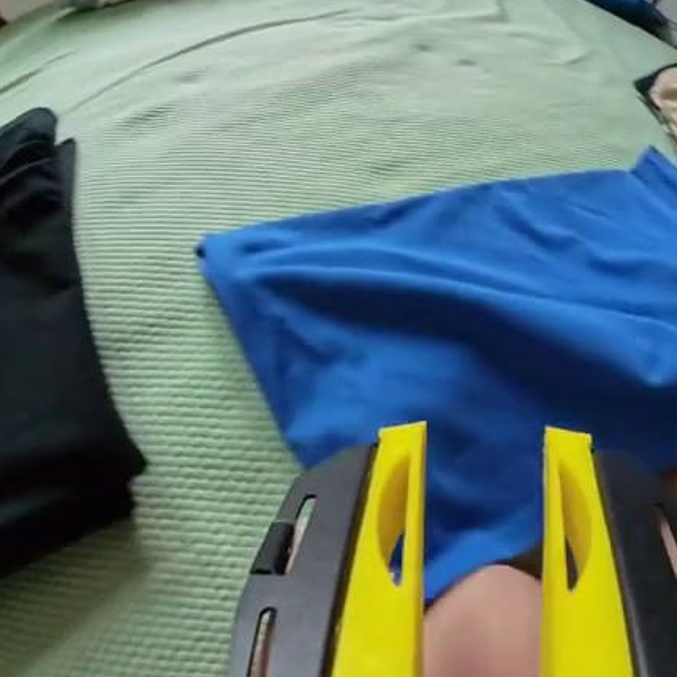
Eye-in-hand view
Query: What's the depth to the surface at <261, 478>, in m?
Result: It's 0.238 meters away.
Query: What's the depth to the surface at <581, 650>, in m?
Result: It's 0.051 meters away.
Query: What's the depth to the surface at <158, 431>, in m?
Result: It's 0.252 meters away.
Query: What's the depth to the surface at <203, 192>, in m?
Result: It's 0.353 meters away.
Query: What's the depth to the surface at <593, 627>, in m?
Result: It's 0.054 meters away.
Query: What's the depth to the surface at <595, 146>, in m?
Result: It's 0.406 meters away.
